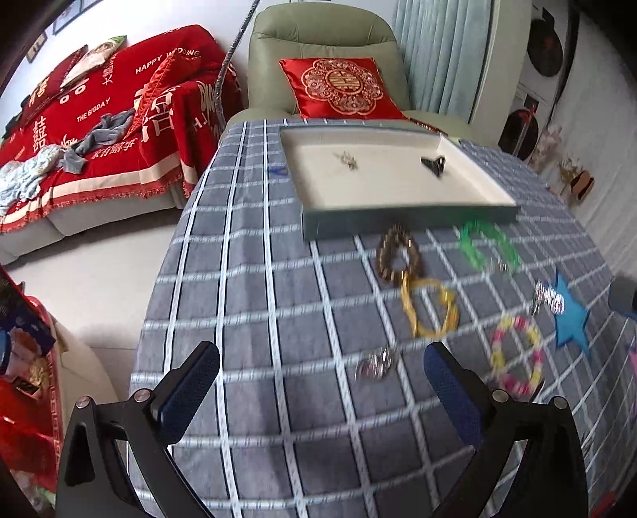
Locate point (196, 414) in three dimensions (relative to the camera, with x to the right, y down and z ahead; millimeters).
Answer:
(-78, 88, 120)

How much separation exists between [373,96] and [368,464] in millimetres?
1005

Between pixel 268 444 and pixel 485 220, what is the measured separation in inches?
11.91

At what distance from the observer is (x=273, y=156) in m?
0.31

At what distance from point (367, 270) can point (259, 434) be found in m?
0.14

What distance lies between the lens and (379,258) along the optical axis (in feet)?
0.63

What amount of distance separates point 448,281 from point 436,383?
0.12 metres

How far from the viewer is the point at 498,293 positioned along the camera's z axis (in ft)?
0.61

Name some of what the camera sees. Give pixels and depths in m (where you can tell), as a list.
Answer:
- tray (402, 221): 0.212 m
- black hair clip (434, 164): 0.298 m
- pale clip (347, 159): 0.305 m
- checked tablecloth (247, 303): 0.173 m
- brown bead bracelet (398, 255)

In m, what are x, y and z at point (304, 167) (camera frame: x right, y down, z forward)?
(-0.021, -0.132, 0.287)

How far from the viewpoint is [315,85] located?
27.38 inches

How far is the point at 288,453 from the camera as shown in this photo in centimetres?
11.2

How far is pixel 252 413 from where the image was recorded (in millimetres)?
126

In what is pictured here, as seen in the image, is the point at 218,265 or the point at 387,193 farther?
the point at 387,193

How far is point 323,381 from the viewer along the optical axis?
141mm

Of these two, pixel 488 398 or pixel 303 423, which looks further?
pixel 303 423

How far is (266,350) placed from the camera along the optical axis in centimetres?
15.2

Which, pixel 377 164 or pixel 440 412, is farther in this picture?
pixel 377 164
